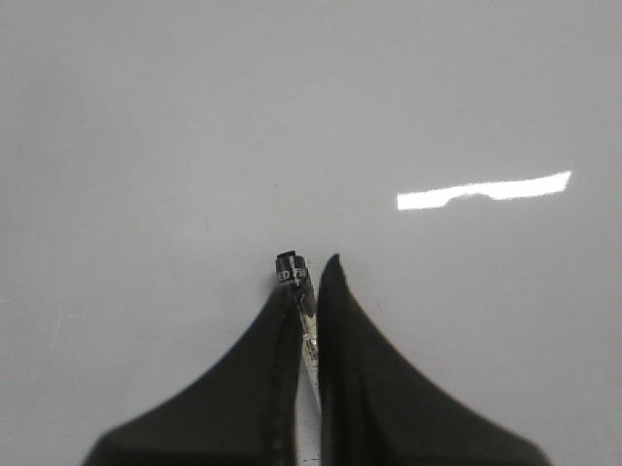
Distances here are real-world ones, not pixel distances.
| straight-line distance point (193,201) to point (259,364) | 278 mm |
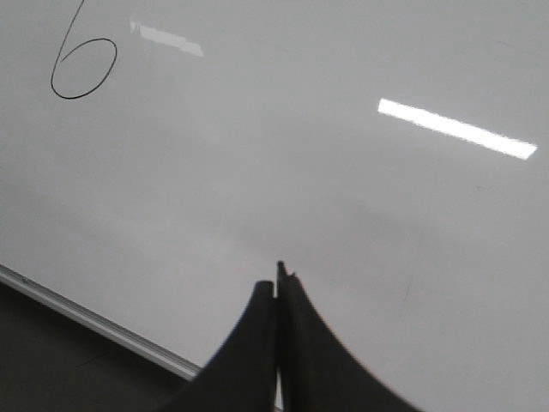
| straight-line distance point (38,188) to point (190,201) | 171 mm |
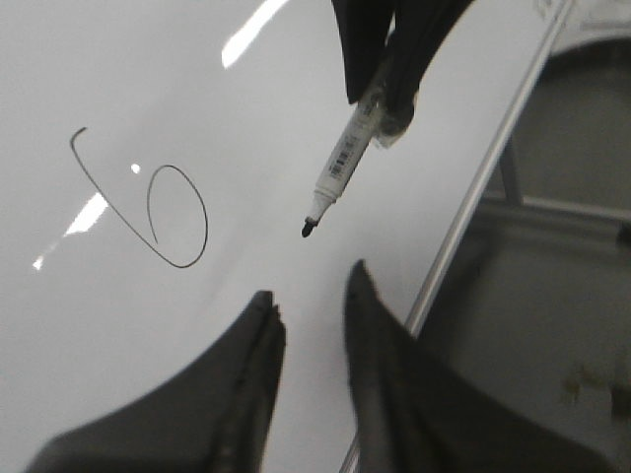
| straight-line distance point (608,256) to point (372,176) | 944 mm |
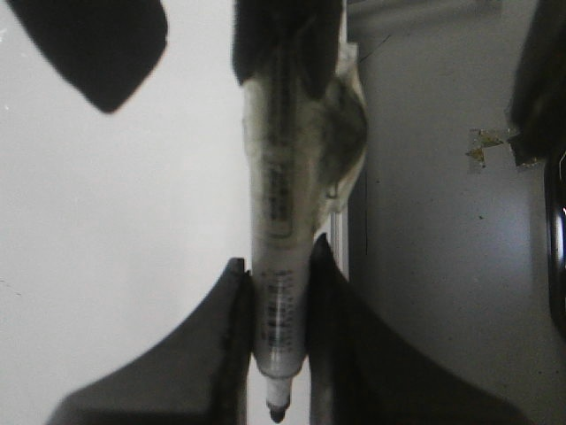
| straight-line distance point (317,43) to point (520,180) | 978 mm |
